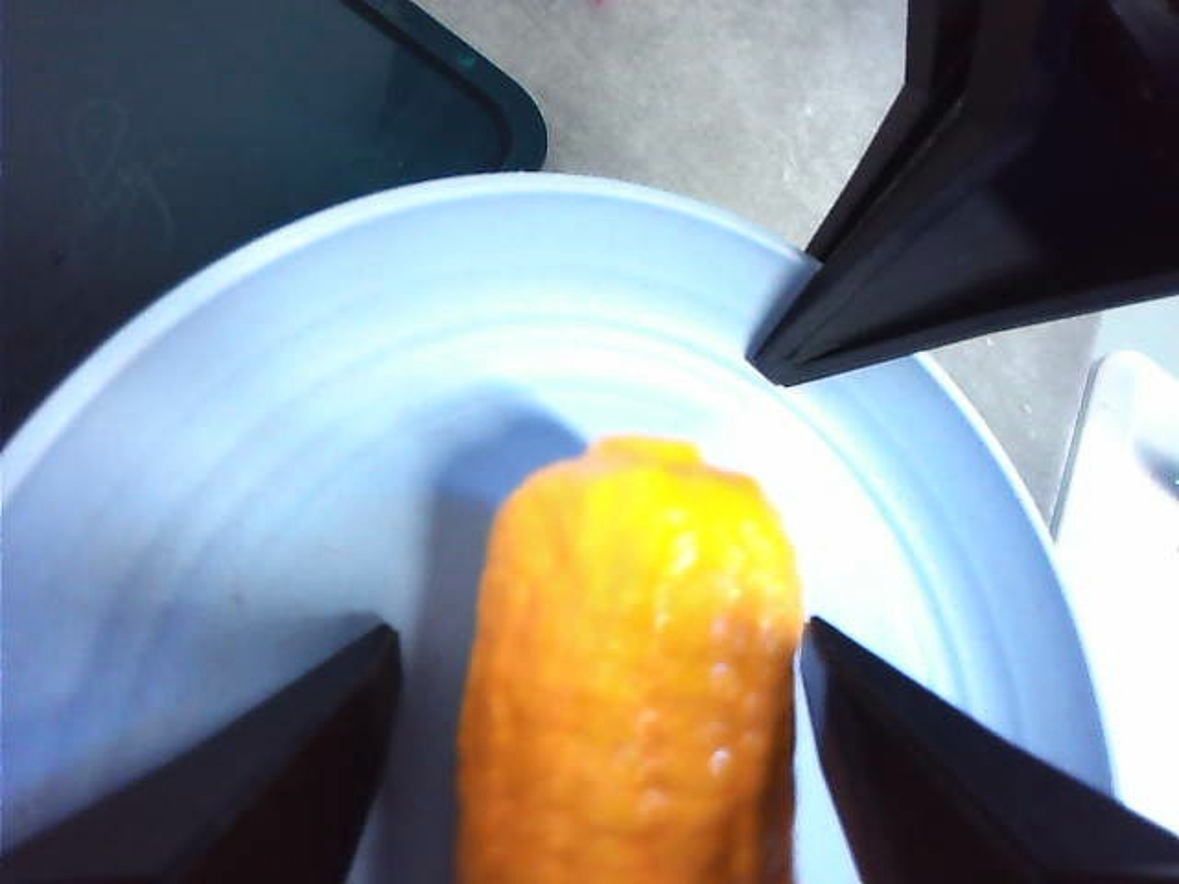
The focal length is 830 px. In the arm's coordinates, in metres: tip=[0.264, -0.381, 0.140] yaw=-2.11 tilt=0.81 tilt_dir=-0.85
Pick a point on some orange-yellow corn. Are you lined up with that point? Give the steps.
Orange-yellow corn: pixel (627, 684)
Going straight down, the gripper lands at: (610, 644)
Error right in the picture ≈ -0.006 m, after correcting for the viewing angle (in raw pixels, the point is right of the landing spot)
Error up in the picture ≈ -0.008 m
Picture right, in the arm's axes = (cos(yaw), sin(yaw)) = (cos(-2.11), sin(-2.11)) = (-0.513, -0.858)
Picture up, in the arm's axes = (-sin(yaw), cos(yaw)) = (0.858, -0.513)
Move = error right · picture right + error up · picture up = -0.006 · (-0.513, -0.858) + (-0.008) · (0.858, -0.513) = (-0.004, 0.009) m
New position = tip + move = (0.264, -0.381) + (-0.004, 0.009) = (0.260, -0.372) m
Length of the move = √((-0.004)² + 0.009²) = 0.010 m
Lined up (within 0.02 m)? 0.010 < 0.02, so yes
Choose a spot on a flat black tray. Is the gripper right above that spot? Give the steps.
Flat black tray: pixel (186, 150)
Going straight down, the gripper lands at: (610, 644)
Error right in the picture ≈ -0.096 m
Error up in the picture ≈ 0.152 m
Picture right, in the arm's axes = (cos(yaw), sin(yaw)) = (cos(-2.11), sin(-2.11)) = (-0.513, -0.858)
Picture up, in the arm's axes = (-sin(yaw), cos(yaw)) = (0.858, -0.513)
Move = error right · picture right + error up · picture up = -0.096 · (-0.513, -0.858) + 0.152 · (0.858, -0.513) = (0.180, 0.004) m
New position = tip + move = (0.264, -0.381) + (0.180, 0.004) = (0.444, -0.377) m
Length of the move = √(0.180² + 0.004²) = 0.180 m
Lined up (within 0.02 m)? 0.180 ≥ 0.02, so no
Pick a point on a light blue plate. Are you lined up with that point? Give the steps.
Light blue plate: pixel (242, 463)
Going straight down, the gripper lands at: (610, 644)
Error right in the picture ≈ -0.055 m
Error up in the picture ≈ 0.023 m
Picture right, in the arm's axes = (cos(yaw), sin(yaw)) = (cos(-2.11), sin(-2.11)) = (-0.513, -0.858)
Picture up, in the arm's axes = (-sin(yaw), cos(yaw)) = (0.858, -0.513)
Move = error right · picture right + error up · picture up = -0.055 · (-0.513, -0.858) + 0.023 · (0.858, -0.513) = (0.048, 0.035) m
New position = tip + move = (0.264, -0.381) + (0.048, 0.035) = (0.312, -0.346) m
Length of the move = √(0.048² + 0.035²) = 0.059 m
Lined up (within 0.02 m)? 0.059 ≥ 0.02, so no
